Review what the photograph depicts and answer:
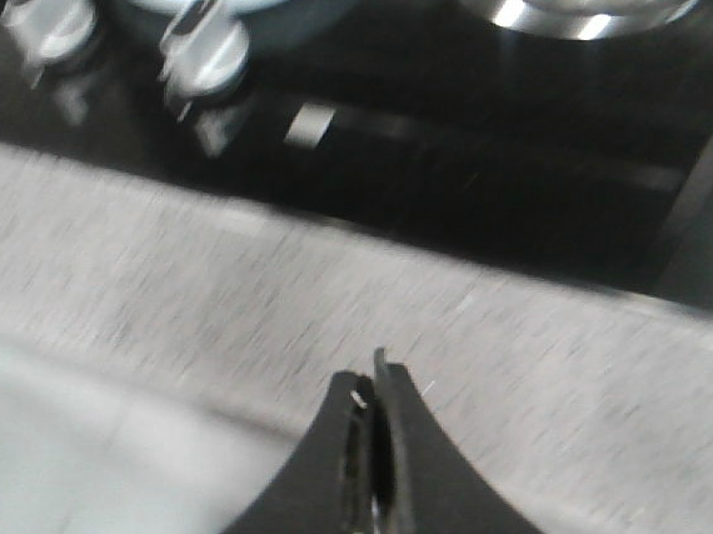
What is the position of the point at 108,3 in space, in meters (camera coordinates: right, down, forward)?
(-0.150, -0.159, 0.371)

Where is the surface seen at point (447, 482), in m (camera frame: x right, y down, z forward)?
(0.011, 0.026, 0.077)

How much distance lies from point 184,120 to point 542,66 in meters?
0.188

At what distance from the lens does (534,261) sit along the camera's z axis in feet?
0.860

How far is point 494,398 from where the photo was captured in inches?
9.44

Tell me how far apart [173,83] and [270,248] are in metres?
0.121

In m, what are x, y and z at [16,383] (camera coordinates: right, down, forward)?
(-0.142, 0.048, 0.262)

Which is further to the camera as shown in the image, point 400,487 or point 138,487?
point 138,487

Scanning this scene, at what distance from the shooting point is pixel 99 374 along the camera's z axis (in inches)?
10.29

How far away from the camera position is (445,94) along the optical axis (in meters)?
0.314

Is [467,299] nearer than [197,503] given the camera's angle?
No

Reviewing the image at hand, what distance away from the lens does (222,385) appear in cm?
25.2

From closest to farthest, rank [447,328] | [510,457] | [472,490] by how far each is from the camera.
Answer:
[472,490]
[510,457]
[447,328]

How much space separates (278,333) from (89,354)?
80 mm

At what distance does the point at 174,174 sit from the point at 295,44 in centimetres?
10.4

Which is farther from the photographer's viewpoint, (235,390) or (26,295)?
(26,295)

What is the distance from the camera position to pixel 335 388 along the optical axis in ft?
0.343

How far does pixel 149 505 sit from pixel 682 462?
194 millimetres

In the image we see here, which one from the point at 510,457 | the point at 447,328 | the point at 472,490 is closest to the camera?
the point at 472,490

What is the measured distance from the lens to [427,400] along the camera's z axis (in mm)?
242

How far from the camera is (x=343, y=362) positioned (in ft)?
0.829

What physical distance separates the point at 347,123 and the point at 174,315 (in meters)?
0.127

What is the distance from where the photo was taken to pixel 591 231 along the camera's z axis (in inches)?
10.49
